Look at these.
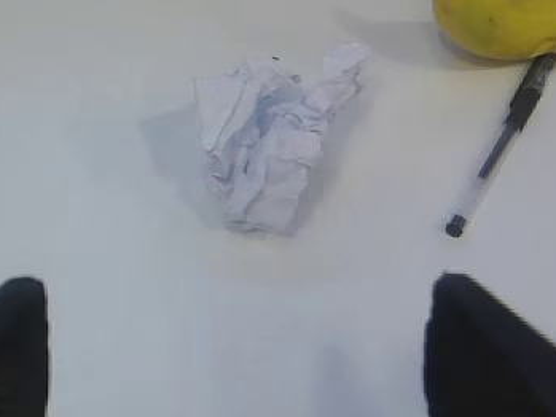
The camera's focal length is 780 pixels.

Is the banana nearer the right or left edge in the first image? right
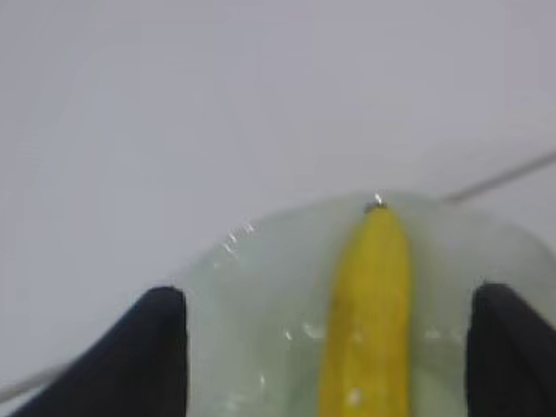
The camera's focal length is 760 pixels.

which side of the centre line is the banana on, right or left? right
